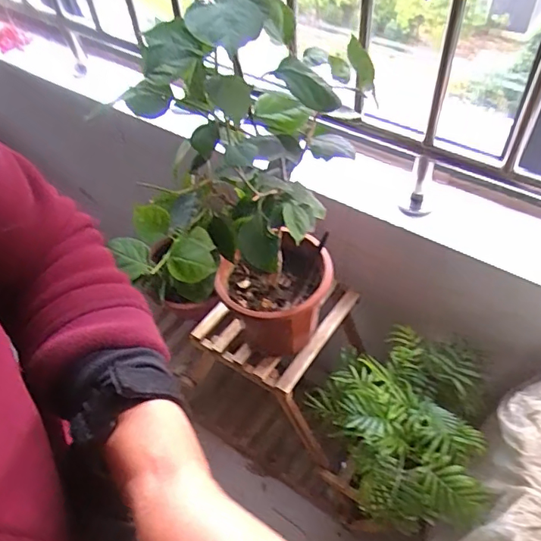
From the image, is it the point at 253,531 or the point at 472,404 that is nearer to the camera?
the point at 253,531

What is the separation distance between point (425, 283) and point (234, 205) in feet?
1.288

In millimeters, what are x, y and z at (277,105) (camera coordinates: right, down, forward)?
(11, -243, 743)

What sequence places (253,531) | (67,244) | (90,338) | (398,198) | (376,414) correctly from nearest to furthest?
1. (253,531)
2. (90,338)
3. (67,244)
4. (376,414)
5. (398,198)

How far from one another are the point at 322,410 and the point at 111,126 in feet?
2.616

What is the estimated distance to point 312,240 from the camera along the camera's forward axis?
809 mm

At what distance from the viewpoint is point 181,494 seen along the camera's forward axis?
0.748 feet

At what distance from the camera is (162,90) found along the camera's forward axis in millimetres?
543

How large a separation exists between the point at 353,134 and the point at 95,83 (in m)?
0.728

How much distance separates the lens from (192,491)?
23.1cm

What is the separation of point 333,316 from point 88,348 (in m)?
0.645

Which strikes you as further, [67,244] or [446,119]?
[446,119]

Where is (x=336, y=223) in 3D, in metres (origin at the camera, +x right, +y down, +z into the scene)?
(0.120, -0.087, 0.915)

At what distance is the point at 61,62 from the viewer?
4.082ft

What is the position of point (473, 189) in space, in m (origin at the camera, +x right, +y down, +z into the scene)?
(0.360, -0.143, 0.883)

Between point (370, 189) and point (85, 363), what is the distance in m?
0.702

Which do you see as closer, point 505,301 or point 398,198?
point 505,301

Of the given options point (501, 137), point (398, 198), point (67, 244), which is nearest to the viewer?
point (67, 244)

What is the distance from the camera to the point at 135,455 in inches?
9.45

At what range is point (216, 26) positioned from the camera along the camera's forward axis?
1.670ft

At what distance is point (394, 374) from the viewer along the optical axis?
2.792ft

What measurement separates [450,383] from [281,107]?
1.699ft

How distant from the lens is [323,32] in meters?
1.042
